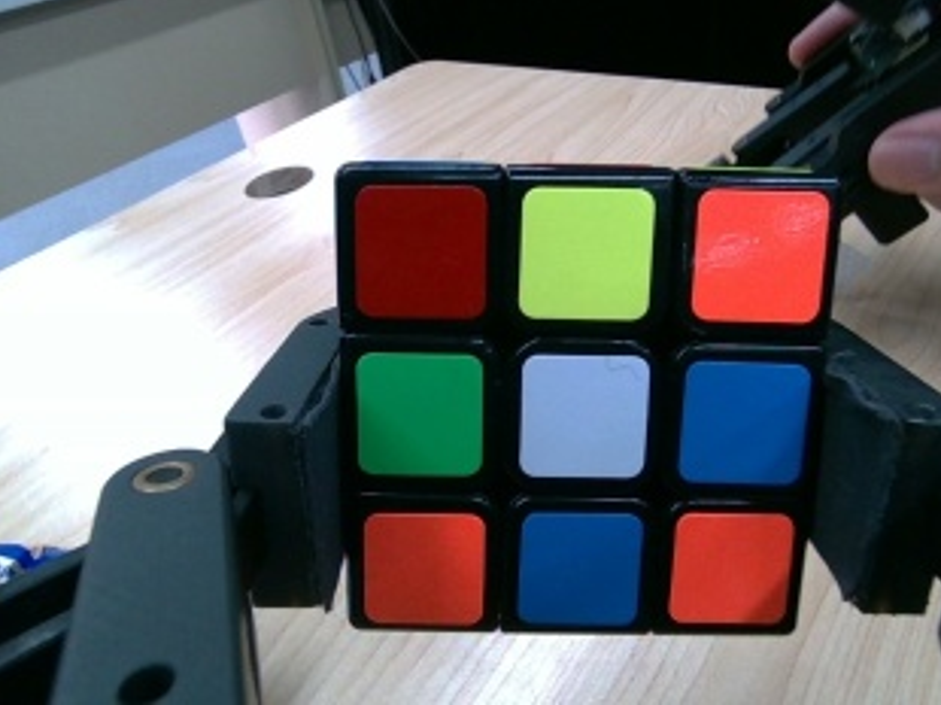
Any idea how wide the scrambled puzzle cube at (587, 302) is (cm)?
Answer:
6 cm.
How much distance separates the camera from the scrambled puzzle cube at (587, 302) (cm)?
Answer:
8 cm.
